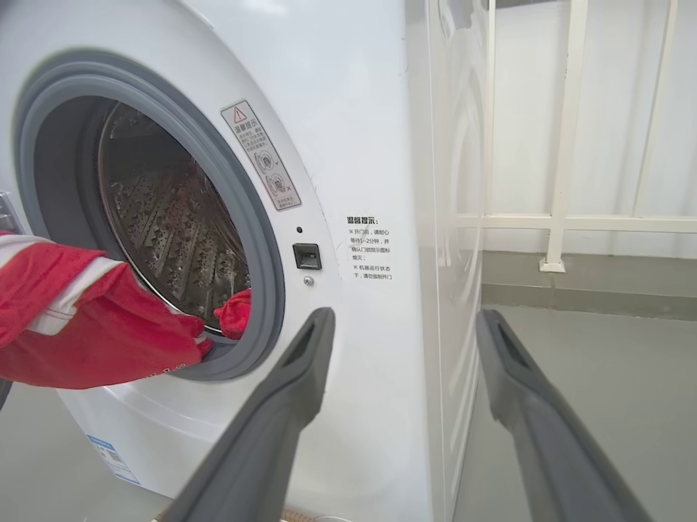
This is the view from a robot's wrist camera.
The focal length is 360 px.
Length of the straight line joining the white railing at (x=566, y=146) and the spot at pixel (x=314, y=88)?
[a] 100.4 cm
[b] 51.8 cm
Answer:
[a] 100.4 cm
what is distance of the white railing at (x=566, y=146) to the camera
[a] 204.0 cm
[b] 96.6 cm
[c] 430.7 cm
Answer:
[b] 96.6 cm
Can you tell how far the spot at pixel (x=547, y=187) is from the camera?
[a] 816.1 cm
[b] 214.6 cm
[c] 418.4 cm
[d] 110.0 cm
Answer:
[d] 110.0 cm
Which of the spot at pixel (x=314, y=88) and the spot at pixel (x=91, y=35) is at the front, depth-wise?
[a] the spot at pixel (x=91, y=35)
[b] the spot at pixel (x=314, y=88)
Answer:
[b] the spot at pixel (x=314, y=88)
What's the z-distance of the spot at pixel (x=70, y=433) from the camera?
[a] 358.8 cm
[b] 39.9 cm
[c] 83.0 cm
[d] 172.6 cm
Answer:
[c] 83.0 cm
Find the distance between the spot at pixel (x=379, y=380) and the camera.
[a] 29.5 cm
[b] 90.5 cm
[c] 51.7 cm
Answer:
[a] 29.5 cm
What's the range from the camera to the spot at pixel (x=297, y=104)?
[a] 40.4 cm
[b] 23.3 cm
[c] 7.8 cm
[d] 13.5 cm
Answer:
[b] 23.3 cm
